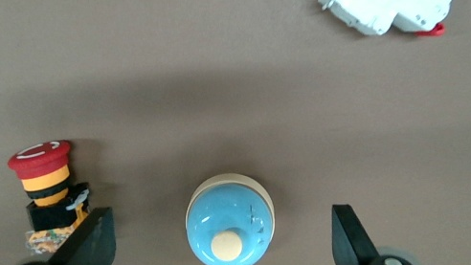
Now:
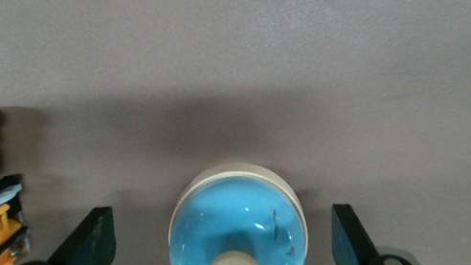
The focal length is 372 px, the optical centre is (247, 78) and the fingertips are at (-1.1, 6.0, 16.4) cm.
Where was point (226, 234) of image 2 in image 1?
[222, 220]
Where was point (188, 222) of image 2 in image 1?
[198, 212]
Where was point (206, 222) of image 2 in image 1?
[209, 212]
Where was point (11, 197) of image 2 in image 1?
[85, 198]
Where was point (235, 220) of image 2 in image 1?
[227, 211]
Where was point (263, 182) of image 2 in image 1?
[245, 187]
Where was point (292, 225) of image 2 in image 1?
[263, 214]
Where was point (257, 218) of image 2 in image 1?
[240, 210]
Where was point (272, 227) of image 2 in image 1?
[249, 216]
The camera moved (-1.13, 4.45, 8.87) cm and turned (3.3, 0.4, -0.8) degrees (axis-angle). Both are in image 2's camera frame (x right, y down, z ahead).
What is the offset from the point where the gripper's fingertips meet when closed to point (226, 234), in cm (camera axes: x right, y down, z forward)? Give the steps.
Match in image 1: (222, 220)
Lens distortion: small, but the point shifts too little to triangulate reliably
Estimated depth ≈ 14.6 cm
Right of the camera = (x - centre x) * depth / focal length = (226 - 247) * 14.6 / 372 = -0.8 cm
Down from the camera = (y - centre y) * depth / focal length = (234 - 78) * 14.6 / 372 = 6.1 cm
From the fingertips = (right, down, depth) - fingertips = (-0.8, 6.1, 14.6) - (-1.1, 6.0, 16.4) = (0.3, 0.1, -1.8) cm
If I closed now, would that point be between the fingertips? yes
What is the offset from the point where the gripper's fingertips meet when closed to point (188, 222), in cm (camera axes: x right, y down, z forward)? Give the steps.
Match in image 1: (198, 212)
Lens distortion: small, but the point shifts too little to triangulate reliably
Estimated depth ≈ 15.1 cm
Right of the camera = (x - centre x) * depth / focal length = (188 - 247) * 15.1 / 372 = -2.4 cm
Down from the camera = (y - centre y) * depth / focal length = (222 - 78) * 15.1 / 372 = 5.8 cm
From the fingertips = (right, down, depth) - fingertips = (-2.4, 5.8, 15.1) - (-1.1, 6.0, 16.4) = (-1.3, -0.2, -1.3) cm
If I closed now, would that point be between the fingertips? yes
